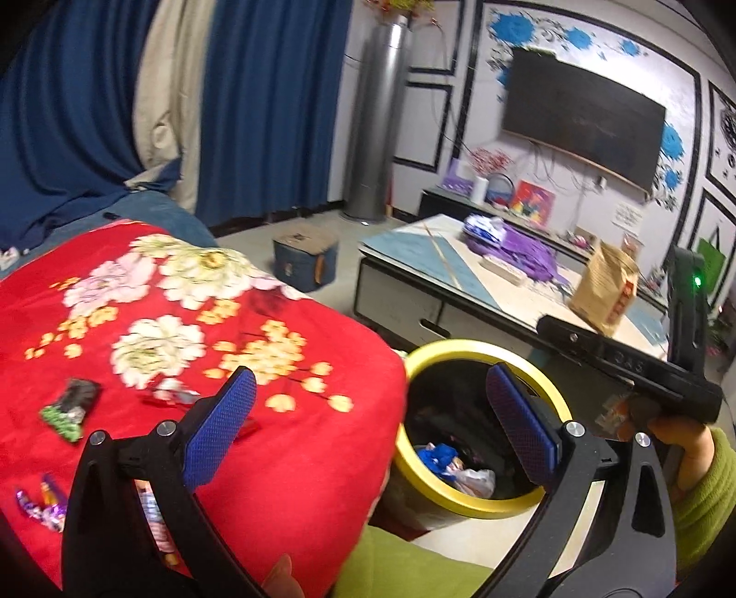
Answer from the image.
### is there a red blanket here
yep

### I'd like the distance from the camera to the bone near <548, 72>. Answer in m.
not in view

